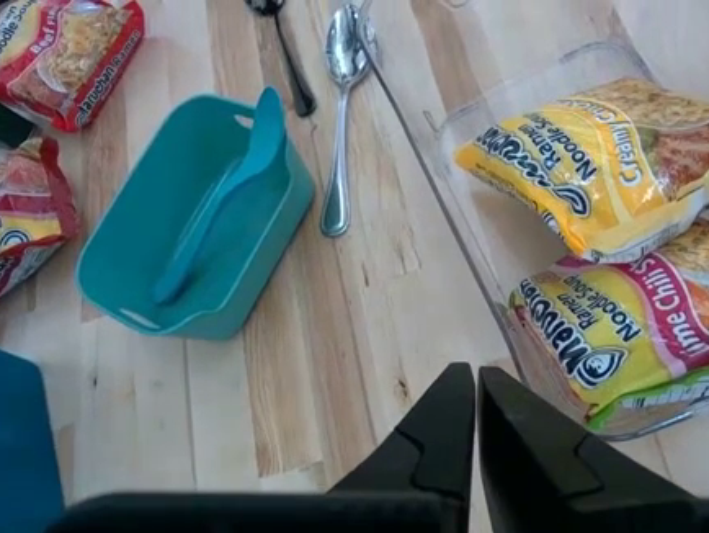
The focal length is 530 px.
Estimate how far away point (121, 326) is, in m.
0.389
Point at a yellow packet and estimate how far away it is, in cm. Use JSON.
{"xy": [628, 156], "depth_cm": 23.8}
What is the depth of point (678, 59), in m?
0.335
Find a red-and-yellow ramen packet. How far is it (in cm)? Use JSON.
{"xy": [4, 219], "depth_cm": 38.8}
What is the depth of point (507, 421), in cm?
7.8
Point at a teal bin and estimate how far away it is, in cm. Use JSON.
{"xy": [200, 146], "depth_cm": 37.7}
